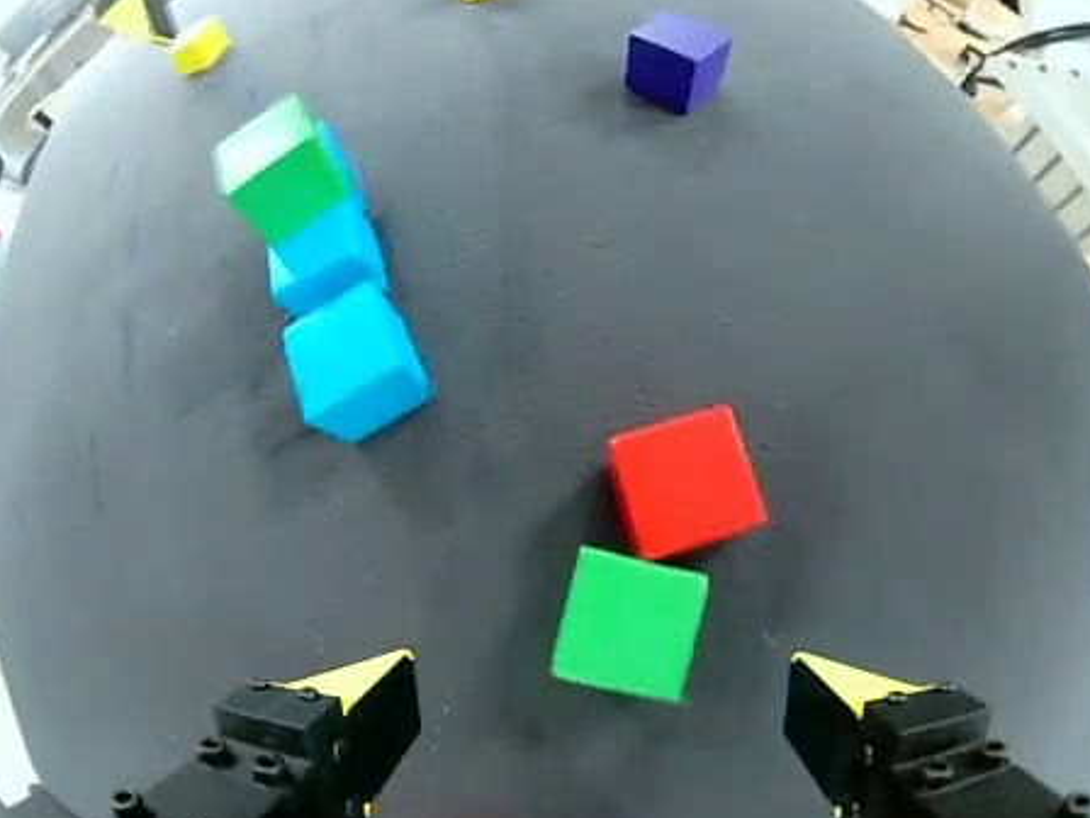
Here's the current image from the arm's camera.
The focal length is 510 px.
Imagine wiping the image blank with a sideways stroke beginning at the right border. Does the blue cube at 358,371 vanish ahead of the centre point? Return JSON.
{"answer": "no"}
Which side of the red cube at 682,473 is the blue cube at 358,371 on, right or left? Return JSON.
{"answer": "left"}
